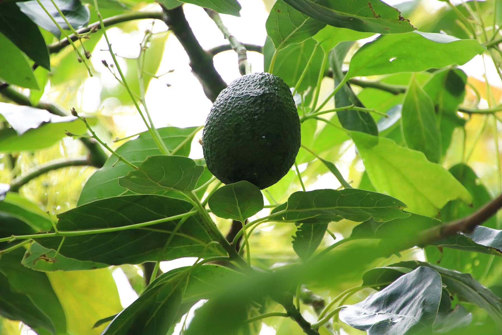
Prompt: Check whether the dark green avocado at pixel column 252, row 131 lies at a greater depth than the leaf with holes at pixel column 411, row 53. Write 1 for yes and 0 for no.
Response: 0

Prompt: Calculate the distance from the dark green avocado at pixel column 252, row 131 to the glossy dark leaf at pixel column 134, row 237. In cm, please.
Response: Roughly 14.4 cm

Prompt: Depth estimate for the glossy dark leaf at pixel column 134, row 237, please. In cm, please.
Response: Roughly 56.5 cm

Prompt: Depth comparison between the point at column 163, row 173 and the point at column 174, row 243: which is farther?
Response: The point at column 174, row 243

